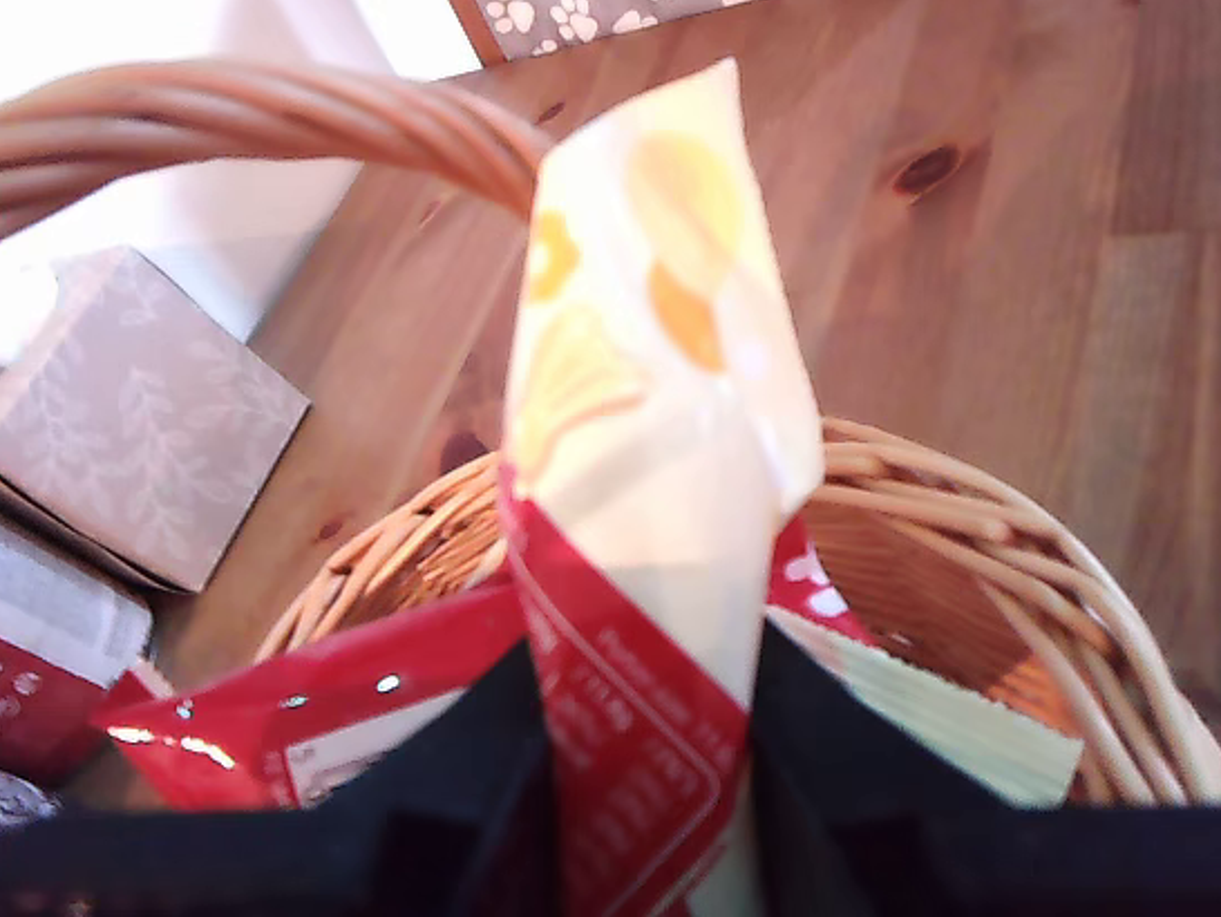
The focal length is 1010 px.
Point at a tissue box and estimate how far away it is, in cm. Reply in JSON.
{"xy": [135, 417], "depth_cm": 45.7}
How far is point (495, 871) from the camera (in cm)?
8.0
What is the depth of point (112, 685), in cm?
45.0
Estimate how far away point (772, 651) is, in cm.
11.0
